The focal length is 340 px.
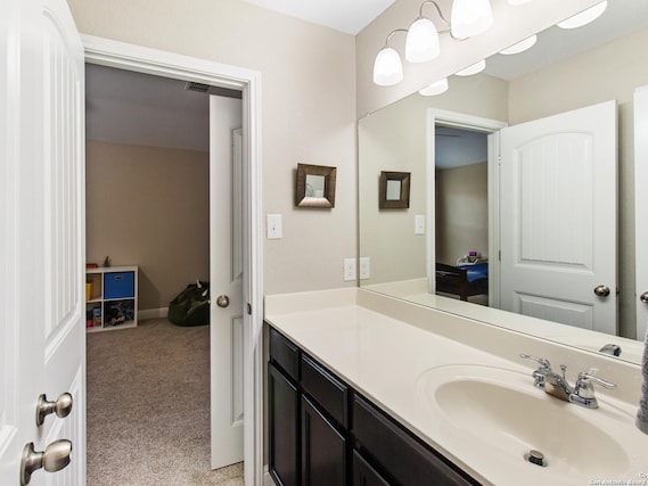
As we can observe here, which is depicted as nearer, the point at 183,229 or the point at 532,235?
the point at 532,235

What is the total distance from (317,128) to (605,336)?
58.9 inches

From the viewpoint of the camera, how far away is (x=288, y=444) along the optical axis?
4.78ft

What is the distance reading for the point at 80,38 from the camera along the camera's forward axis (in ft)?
4.28

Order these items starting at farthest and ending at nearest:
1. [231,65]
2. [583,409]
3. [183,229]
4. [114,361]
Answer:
[183,229], [114,361], [231,65], [583,409]

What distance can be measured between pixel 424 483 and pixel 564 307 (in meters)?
0.72

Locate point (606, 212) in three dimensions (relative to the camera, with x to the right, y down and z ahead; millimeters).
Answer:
(809, -88, 991)

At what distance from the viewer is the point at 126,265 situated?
4641mm

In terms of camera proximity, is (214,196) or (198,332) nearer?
(214,196)

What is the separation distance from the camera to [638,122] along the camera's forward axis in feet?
3.00

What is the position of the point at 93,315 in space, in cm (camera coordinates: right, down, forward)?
(-279, 88, 415)

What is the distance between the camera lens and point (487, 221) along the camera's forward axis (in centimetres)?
133

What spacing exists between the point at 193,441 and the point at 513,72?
2456 mm

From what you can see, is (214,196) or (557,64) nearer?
(557,64)

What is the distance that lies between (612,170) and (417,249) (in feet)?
2.79

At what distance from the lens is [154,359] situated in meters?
3.31

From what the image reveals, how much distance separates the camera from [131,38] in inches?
56.9

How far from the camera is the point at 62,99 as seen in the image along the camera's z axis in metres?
0.97

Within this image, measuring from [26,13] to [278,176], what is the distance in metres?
1.17

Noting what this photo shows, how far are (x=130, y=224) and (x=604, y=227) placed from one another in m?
5.02

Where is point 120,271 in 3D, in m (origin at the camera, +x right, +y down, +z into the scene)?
(-2.56, 0.36, 4.30)

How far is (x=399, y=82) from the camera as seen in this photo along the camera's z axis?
5.46 feet

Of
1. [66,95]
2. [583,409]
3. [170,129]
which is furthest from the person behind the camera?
[170,129]
